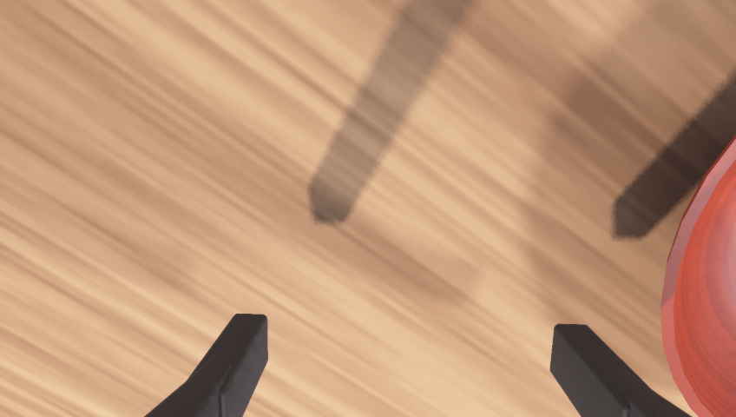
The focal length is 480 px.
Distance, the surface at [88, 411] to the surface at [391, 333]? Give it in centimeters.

11 cm

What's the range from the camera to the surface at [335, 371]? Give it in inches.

6 in

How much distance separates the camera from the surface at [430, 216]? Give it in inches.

6 in

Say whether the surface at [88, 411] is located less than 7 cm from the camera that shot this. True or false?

False

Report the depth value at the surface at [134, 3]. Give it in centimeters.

12 cm

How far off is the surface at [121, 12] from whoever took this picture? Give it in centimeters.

12 cm

